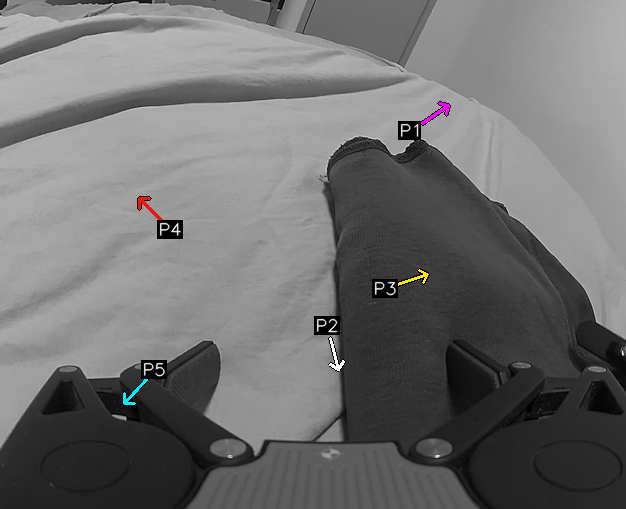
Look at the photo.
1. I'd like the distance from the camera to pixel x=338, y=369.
6.0 inches
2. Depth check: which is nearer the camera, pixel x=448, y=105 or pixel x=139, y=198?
Pixel x=139, y=198
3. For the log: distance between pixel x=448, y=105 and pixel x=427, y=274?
21.6 inches
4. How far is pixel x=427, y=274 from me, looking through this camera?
6.1 inches
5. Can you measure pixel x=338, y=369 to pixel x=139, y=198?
5.7 inches
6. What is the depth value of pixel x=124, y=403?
3.4 inches
